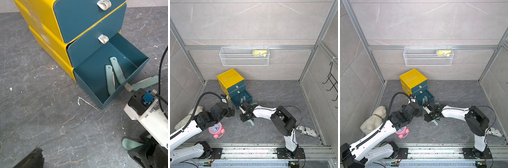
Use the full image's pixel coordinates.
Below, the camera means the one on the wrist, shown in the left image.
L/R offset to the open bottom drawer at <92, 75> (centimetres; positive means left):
2
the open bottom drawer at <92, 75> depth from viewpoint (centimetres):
36
